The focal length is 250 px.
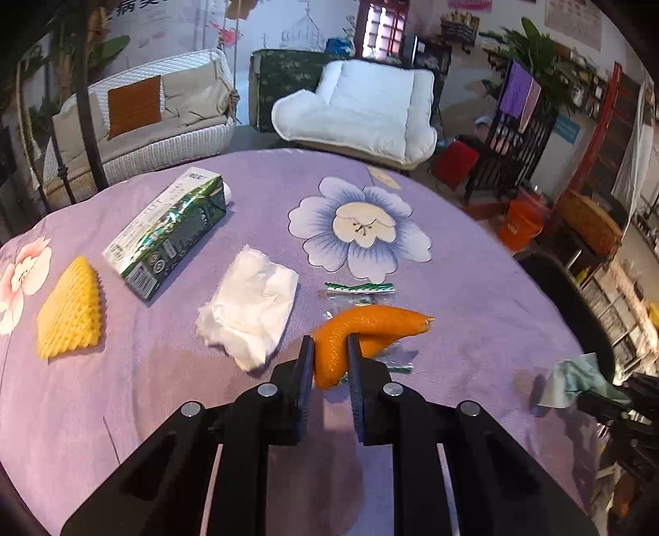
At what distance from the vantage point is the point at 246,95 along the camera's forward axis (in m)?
1.791

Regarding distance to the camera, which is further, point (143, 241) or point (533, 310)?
point (533, 310)

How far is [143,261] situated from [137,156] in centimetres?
109.7

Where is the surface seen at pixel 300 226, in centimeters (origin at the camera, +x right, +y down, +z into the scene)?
(-2.9, -4.9, 23.9)

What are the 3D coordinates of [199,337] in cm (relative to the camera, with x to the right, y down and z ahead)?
(-9.4, 4.3, 16.0)

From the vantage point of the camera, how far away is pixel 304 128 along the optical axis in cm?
98.9

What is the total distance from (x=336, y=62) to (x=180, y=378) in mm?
2063

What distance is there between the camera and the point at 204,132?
0.907 metres

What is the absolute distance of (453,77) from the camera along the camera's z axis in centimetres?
185.7

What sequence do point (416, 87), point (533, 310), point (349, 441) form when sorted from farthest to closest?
point (416, 87)
point (533, 310)
point (349, 441)

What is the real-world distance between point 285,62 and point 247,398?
7.143 feet

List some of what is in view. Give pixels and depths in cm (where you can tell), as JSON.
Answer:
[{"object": "purple tablecloth", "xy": [453, 313], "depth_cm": 20.0}, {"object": "white tissue", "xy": [251, 305], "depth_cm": 16.7}, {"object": "orange peel", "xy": [371, 326], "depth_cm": 12.6}, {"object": "yellow foam net", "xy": [70, 309]}]

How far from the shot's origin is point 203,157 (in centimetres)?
100.5

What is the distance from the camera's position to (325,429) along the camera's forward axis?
0.435ft

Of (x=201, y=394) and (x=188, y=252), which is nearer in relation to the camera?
(x=201, y=394)

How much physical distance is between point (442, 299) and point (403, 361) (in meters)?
0.074

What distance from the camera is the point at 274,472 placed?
0.361 feet

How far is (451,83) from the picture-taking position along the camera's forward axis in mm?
1917
